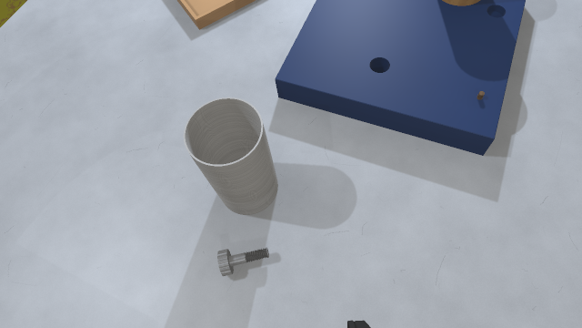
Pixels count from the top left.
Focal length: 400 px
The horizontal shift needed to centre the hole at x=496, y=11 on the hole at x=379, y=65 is 12.4 cm.
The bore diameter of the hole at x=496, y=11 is 1.6 cm.
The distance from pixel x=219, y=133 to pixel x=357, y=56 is 14.7 cm.
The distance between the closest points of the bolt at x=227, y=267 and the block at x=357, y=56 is 13.8 cm.
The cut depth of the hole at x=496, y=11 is 0.7 cm.
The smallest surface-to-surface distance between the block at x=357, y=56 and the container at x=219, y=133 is 6.9 cm.
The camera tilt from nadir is 28°.
